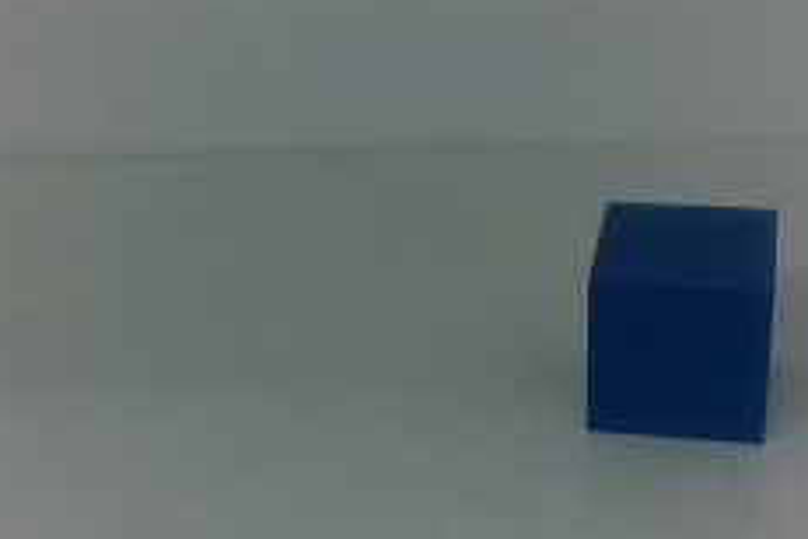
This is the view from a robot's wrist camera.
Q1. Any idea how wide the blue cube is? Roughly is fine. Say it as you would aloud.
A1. five centimetres

